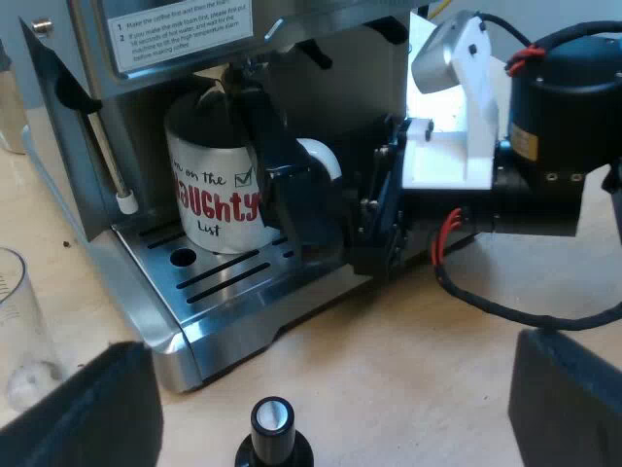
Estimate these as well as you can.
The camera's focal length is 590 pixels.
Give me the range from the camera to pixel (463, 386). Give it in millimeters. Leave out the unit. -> 427
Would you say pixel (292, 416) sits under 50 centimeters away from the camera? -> yes
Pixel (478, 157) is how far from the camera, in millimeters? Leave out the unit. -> 327
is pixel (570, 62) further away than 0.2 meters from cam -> yes
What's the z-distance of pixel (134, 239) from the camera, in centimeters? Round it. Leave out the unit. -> 44
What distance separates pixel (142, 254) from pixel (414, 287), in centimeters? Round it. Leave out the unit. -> 22
